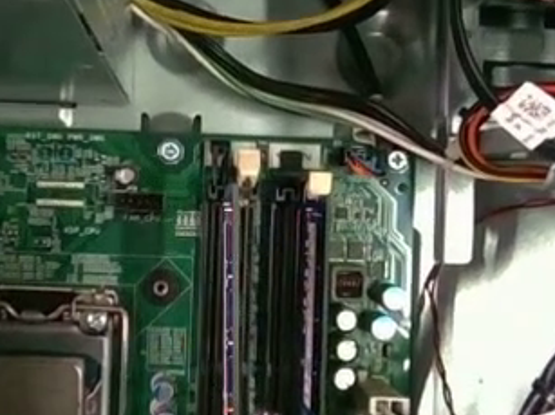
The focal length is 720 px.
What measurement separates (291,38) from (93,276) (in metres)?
0.102

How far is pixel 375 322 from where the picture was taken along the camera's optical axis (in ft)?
0.747

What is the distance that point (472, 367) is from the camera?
0.256m

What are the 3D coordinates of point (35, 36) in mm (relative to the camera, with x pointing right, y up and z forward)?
(-44, 31, 124)

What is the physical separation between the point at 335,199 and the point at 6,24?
5.41 inches

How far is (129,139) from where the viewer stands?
0.733 ft

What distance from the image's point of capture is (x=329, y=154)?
0.233m

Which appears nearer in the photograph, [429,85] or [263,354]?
[263,354]

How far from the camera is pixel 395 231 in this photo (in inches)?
9.32

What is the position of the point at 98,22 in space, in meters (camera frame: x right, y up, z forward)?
(-0.034, 0.035, 0.133)

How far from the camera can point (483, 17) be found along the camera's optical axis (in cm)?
24.4

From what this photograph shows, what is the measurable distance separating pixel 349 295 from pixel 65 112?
0.107m

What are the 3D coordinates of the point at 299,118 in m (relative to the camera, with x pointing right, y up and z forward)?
(0.007, 0.030, 0.238)

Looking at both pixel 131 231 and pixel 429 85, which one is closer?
pixel 131 231

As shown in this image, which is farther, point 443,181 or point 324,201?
point 443,181

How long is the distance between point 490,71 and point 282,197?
8.4 cm

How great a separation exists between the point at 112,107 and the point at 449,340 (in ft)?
0.454

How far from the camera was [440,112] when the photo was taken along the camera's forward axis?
24.7 centimetres

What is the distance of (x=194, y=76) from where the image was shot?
9.27 inches

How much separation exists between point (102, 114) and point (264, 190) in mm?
59

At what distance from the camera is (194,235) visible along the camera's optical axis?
0.227m
